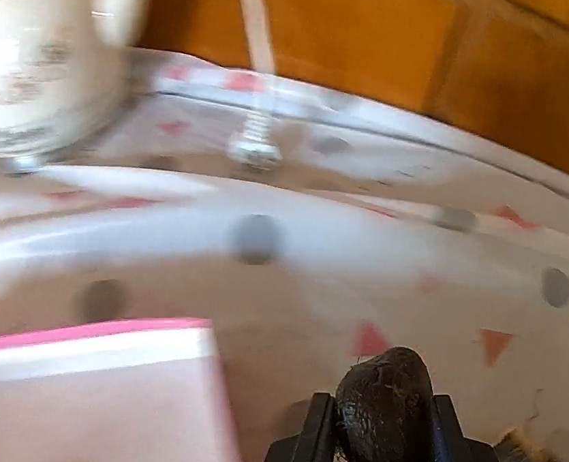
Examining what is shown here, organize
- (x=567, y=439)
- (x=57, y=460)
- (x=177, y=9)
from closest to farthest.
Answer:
(x=57, y=460)
(x=567, y=439)
(x=177, y=9)

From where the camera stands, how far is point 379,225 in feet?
0.830

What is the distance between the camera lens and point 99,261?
0.235 metres

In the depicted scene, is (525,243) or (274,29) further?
(274,29)

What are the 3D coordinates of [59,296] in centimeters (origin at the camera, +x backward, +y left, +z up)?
(-21.8, 13.3, -3.2)

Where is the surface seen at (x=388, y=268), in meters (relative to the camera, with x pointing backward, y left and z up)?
(-0.251, -0.063, -0.023)

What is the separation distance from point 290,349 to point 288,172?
145 millimetres

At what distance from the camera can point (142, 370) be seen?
7.37 inches

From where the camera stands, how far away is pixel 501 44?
29.8 cm

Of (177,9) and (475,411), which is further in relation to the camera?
(177,9)

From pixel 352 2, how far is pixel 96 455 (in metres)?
0.359

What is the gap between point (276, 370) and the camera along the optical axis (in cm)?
19.8

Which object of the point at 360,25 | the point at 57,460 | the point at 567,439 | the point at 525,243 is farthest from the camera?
the point at 360,25

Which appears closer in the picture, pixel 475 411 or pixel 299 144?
pixel 475 411

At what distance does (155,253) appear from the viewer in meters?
0.241

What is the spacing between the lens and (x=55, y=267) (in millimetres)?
230

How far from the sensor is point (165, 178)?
258 mm

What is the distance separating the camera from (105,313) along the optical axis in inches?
8.37

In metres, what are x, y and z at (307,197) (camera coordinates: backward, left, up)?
(-0.253, -0.014, 0.020)

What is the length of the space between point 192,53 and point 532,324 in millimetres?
380

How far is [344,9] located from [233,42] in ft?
0.350

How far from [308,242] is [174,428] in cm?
13.0

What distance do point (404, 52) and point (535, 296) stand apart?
0.756 ft
